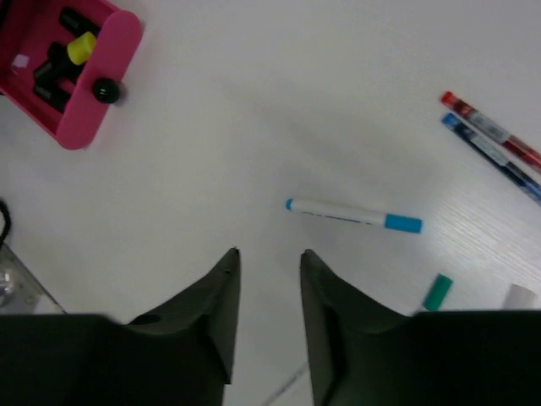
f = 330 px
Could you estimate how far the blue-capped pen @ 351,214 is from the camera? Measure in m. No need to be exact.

It's roughly 0.30 m from the lens.

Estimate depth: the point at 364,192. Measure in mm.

The depth is 298 mm.

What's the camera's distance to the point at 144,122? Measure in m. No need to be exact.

I'd estimate 0.39 m.

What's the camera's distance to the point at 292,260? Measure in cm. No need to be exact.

33 cm or so.

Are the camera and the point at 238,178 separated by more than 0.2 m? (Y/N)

Y

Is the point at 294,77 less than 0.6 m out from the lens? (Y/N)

Y

